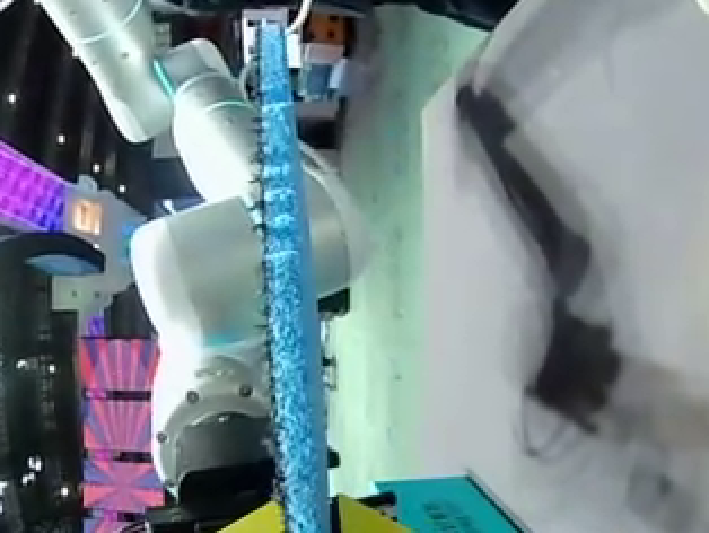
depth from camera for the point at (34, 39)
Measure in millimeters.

Approximately 4628 millimeters

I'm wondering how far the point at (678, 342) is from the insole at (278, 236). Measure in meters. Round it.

Approximately 0.32 meters

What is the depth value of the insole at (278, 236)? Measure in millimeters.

Approximately 80 millimeters

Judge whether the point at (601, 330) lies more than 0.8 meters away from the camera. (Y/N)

N

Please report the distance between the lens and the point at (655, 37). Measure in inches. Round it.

Approximately 11 inches

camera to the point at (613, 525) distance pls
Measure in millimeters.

Approximately 314 millimeters

